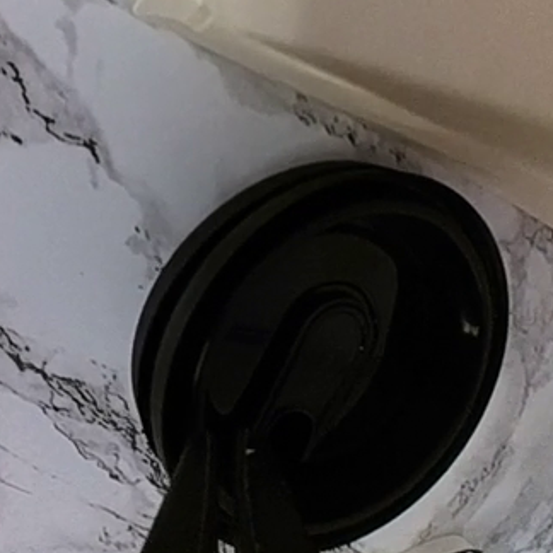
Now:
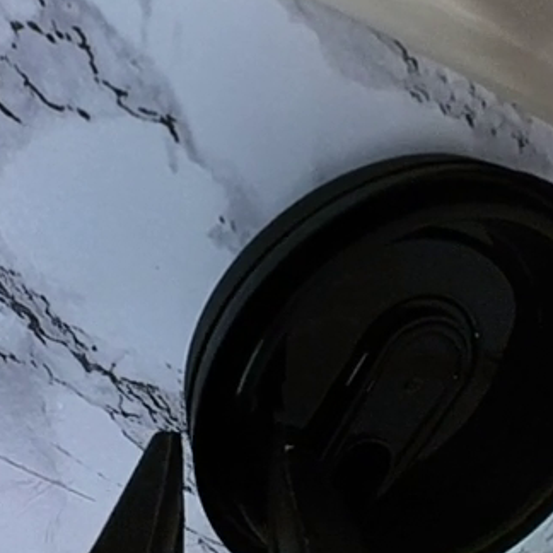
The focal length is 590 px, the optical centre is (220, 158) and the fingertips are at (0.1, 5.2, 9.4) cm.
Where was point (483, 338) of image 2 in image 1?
[379, 315]
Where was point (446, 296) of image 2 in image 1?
[348, 281]
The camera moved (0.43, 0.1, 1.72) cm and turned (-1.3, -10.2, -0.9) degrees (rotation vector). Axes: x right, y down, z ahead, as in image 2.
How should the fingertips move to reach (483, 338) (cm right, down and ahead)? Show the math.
Same point in image 1: (379, 315)
Lens distortion: too large to triangulate
Depth by eye ≈ 11.4 cm
Right of the camera ≈ 5.7 cm
Down from the camera ≈ 3.9 cm
From the fingertips = (right, down, depth) - fingertips = (5.7, 3.9, 11.4) - (0.1, 5.2, 9.4) = (5.6, -1.3, 2.0) cm
Between the fingers? no
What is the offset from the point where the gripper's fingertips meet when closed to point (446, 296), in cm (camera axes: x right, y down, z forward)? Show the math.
Same point in image 1: (348, 281)
Lens distortion: too large to triangulate
Depth by eye ≈ 11.1 cm
Right of the camera ≈ 4.6 cm
Down from the camera ≈ 2.8 cm
From the fingertips = (right, down, depth) - fingertips = (4.6, 2.8, 11.1) - (0.1, 5.2, 9.4) = (4.5, -2.4, 1.7) cm
Between the fingers? no
